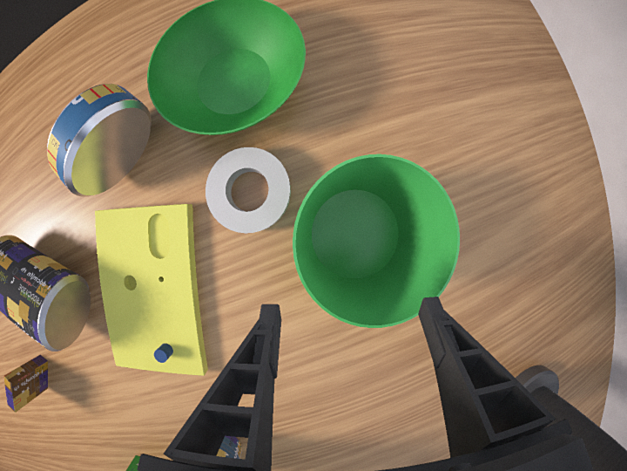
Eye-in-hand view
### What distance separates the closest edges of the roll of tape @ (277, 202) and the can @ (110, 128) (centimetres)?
6.6 cm

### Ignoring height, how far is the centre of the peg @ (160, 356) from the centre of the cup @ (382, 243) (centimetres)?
18.6 cm

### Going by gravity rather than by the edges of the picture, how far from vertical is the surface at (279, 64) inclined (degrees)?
43°

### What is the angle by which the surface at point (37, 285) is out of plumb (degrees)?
44°

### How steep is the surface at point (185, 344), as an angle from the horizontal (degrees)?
0°

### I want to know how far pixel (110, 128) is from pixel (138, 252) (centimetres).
10.2 cm

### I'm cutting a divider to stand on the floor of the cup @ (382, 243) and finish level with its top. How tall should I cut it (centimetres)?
7.5 cm

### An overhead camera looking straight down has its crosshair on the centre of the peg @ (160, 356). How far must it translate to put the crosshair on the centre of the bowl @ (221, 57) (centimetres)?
23.3 cm

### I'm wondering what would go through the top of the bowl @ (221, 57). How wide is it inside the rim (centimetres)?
11.6 cm

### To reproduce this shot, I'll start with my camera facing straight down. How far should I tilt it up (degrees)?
5°

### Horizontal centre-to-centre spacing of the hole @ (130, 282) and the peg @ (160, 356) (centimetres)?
6.5 cm

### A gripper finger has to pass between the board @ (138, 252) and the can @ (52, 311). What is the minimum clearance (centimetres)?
1.6 cm

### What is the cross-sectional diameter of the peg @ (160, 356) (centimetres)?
1.2 cm

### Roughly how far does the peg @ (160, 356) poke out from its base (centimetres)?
1.4 cm

